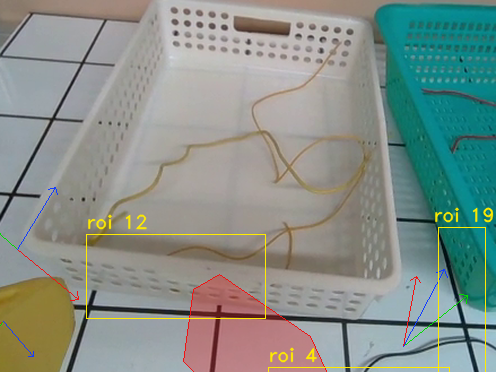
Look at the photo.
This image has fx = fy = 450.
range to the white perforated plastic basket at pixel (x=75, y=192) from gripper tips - 30.9 cm
